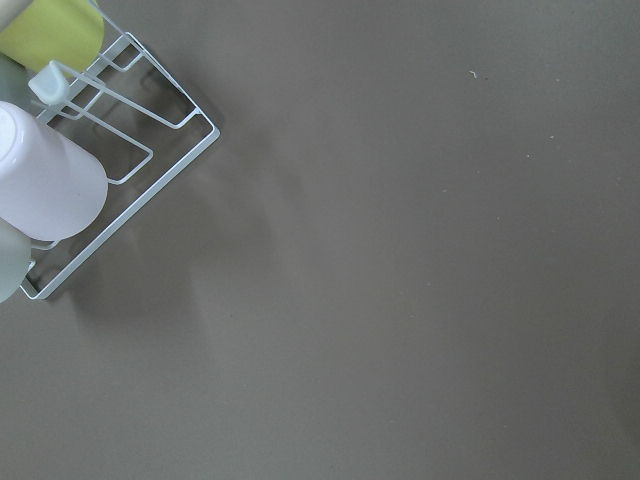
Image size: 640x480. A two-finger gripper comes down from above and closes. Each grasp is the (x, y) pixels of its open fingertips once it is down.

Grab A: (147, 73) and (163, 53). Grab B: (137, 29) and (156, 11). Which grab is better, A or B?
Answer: A

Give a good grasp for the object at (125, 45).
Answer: [[146, 75], [167, 55]]

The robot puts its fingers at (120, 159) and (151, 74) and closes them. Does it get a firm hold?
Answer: No

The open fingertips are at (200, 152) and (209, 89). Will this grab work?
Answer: No

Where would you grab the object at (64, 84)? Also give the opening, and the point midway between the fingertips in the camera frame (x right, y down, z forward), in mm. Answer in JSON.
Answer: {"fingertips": [[49, 112], [100, 76]], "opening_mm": 42, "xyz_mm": [-159, -96, 300]}

